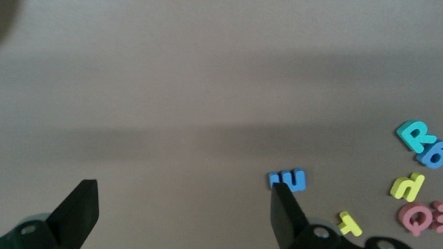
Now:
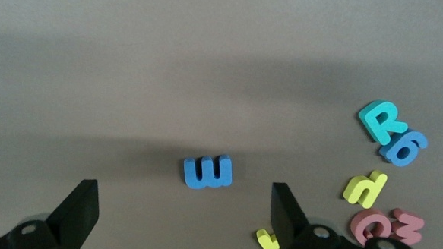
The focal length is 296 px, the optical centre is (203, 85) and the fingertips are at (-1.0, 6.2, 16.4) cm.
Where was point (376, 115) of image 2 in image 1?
[410, 132]
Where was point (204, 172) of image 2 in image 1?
[284, 181]
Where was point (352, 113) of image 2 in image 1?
[391, 131]
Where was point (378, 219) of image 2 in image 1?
[420, 209]
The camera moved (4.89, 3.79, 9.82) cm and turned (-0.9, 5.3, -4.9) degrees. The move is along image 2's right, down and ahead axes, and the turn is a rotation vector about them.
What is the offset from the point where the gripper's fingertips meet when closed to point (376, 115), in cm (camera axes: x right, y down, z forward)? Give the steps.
Match in image 1: (410, 132)
Lens distortion: small
Without the rotation = (410, 132) rotated by (0.9, -5.3, 4.9) degrees = (367, 140)
Parallax in y = 140 - 115 = 25 px
Pixels from centre = 140 - 85 = 55 px
Depth = (focal length * move down - pixels from centre * move ahead) / parallax = (296 * 3.79 - 55 * 9.82) / 25 = (1121.84 - 540.1) / 25 = 581.74 / 25 = 23.3 cm
Right of the camera = (x - centre x) * depth / focal length = (376 - 203) * 23.3 / 296 = 13.6 cm
Down from the camera = (y - centre y) * depth / focal length = (115 - 85) * 23.3 / 296 = 2.4 cm
Offset = (right, down, depth) - fingertips = (13.6, 2.4, 23.3) - (-1.0, 6.2, 16.4) = (14.6, -3.8, 6.9) cm
Would closing now pinch that exact spot? no
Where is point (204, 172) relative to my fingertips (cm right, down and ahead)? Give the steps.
Match in image 1: (284, 181)
Lens distortion: small
Without the rotation = (284, 181) rotated by (0.9, -5.3, 4.9) degrees = (247, 179)
Parallax in x = 247 - 204 = 43 px
Pixels from centre = 247 - 203 = 44 px
Depth = (focal length * move right - pixels from centre * move ahead) / parallax = (296 * 4.89 - 44 * 9.82) / 43 = (1447.44 - 432.08) / 43 = 1015.36 / 43 = 23.6 cm
Right of the camera = (x - centre x) * depth / focal length = (204 - 203) * 23.6 / 296 = 0.1 cm
Down from the camera = (y - centre y) * depth / focal length = (172 - 85) * 23.6 / 296 = 6.9 cm
Offset = (right, down, depth) - fingertips = (0.1, 6.9, 23.6) - (-1.0, 6.2, 16.4) = (1.1, 0.7, 7.2) cm
Would closing now pinch that exact spot? no
